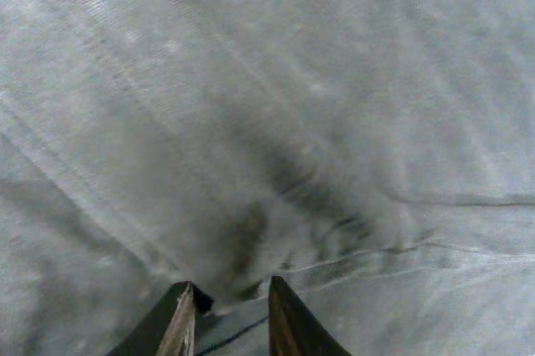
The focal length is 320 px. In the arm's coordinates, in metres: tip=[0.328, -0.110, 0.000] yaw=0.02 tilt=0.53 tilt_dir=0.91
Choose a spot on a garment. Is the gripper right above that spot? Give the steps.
Garment: pixel (219, 143)
Where the gripper would land: (220, 280)
Gap right in the image ≈ 0.001 m
Gap up in the image ≈ 0.044 m
Image right, in the arm's axes = (cos(yaw), sin(yaw)) = (cos(0.02), sin(0.02)) = (1.000, 0.020)
Image up, in the arm's axes = (-sin(yaw), cos(yaw)) = (-0.020, 1.000)
Move = gap right · image right + gap up · image up = 0.001 · (1.000, 0.020) + 0.044 · (-0.020, 1.000) = (0.000, 0.044) m
Target = tip + move = (0.328, -0.110) + (0.000, 0.044) = (0.328, -0.066) m
Distance to move = √(0.000² + 0.044²) = 0.044 m
Lined up (within 0.02 m)? 0.044 ≥ 0.02, so no
